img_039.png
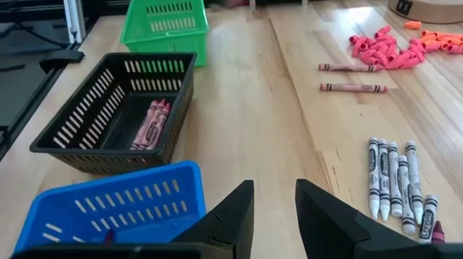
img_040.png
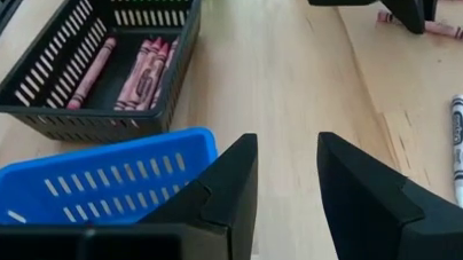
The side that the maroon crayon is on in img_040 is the left.
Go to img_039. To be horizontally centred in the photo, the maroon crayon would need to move left.
